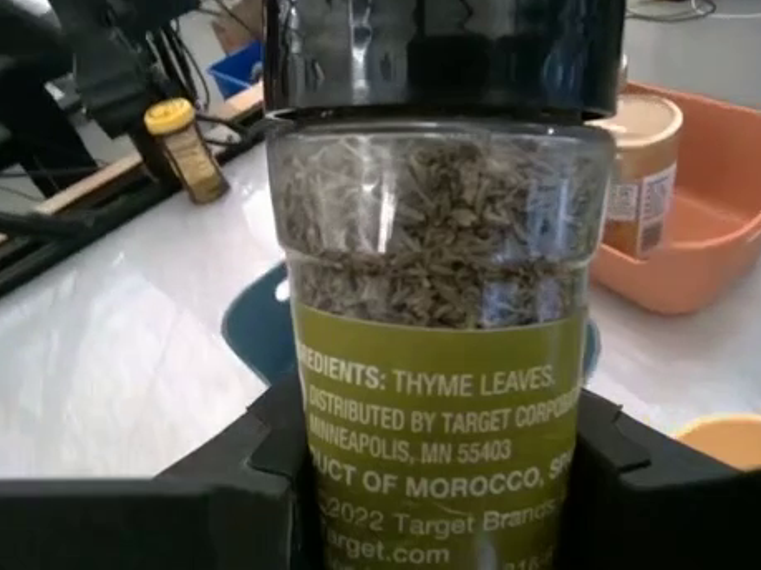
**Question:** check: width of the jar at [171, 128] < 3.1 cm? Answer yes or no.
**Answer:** No

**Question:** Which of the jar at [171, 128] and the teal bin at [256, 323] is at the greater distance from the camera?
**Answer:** I think the jar.

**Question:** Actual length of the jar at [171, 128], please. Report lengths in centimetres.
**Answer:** It comes to about 11.7 cm.

